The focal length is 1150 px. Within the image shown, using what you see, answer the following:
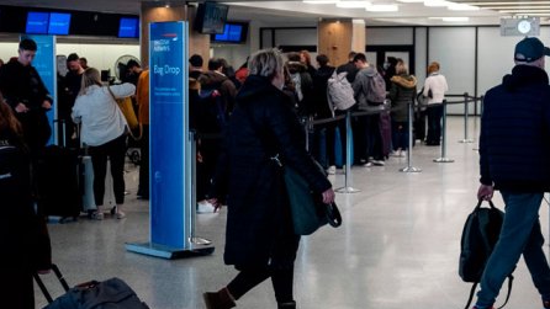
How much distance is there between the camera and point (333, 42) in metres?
28.8

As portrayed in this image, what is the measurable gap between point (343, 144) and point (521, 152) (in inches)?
443

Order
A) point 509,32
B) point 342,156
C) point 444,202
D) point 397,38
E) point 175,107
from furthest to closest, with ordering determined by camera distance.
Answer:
point 397,38, point 509,32, point 342,156, point 444,202, point 175,107

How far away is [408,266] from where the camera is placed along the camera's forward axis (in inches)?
356

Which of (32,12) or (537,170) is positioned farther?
(32,12)

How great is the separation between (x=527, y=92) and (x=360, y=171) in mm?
10696

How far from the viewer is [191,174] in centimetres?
942

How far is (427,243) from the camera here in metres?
10.2

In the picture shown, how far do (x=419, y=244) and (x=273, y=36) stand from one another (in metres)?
27.1

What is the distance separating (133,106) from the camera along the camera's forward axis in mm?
15837

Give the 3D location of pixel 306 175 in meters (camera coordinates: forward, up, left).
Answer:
(6.44, -0.12, -0.17)

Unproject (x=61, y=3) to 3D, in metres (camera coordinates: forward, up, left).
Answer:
(23.10, 3.05, 4.30)

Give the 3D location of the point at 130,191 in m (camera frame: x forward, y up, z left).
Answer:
(14.67, -0.47, 1.85)

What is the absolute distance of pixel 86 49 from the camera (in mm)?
28456

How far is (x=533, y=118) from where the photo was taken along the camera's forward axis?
21.7 ft

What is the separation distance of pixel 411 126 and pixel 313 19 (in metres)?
13.5

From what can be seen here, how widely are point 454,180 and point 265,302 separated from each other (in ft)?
28.3

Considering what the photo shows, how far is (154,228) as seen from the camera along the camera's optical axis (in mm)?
9614

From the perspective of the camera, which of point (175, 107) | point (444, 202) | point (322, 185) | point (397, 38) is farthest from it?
point (397, 38)

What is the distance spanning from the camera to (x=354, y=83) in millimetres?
18387

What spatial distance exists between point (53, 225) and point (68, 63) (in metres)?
5.14

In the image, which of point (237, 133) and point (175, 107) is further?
point (175, 107)

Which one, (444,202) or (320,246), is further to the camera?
(444,202)
